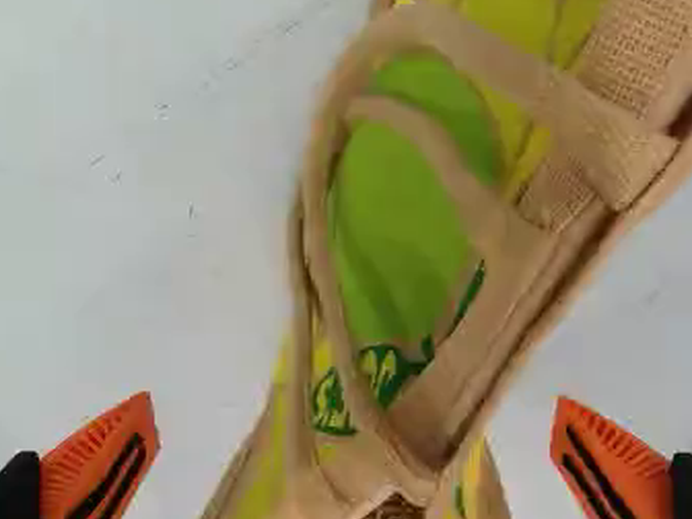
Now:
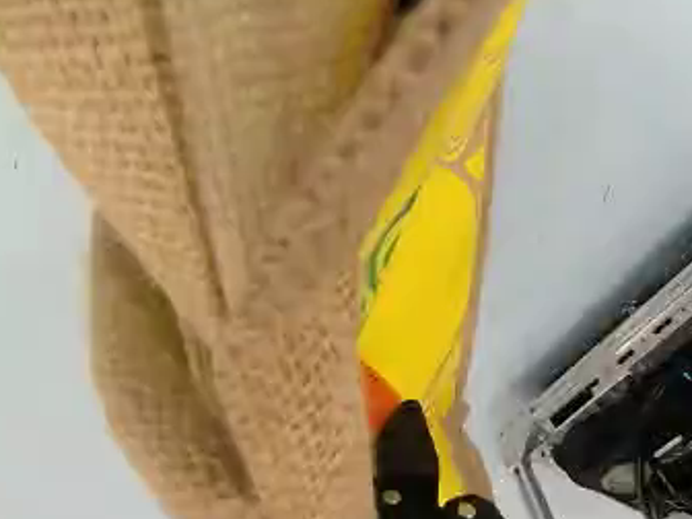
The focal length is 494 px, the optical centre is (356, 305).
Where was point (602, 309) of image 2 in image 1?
out of view
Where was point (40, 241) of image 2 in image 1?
[210, 288]
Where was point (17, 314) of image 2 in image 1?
[183, 359]
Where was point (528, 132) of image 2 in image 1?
out of view
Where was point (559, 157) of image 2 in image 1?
out of view
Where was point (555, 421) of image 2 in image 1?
out of view
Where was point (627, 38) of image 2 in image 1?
out of view
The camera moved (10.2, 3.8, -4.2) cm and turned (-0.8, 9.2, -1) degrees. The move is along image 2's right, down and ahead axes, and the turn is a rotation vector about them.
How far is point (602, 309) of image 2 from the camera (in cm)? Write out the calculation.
Same point in image 1: out of view, so can't triangulate
Estimated depth ≈ 60.2 cm
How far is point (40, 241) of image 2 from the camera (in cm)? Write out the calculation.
Same point in image 1: (210, 288)
Lens distortion: small
Without the rotation = (210, 288) rotated by (0.8, -9.2, 1) degrees = (119, 276)
Shift in x = 119 - 40 = 79 px
Pixels from centre = 119 - 356 = -237 px
Depth = (focal length * move right - pixels from centre * move ahead) / shift = (494 * 10.2 - (-237) * (-4.2)) / 79 = (5038.8 - 995.4) / 79 = 4043.4 / 79 = 51.2 cm
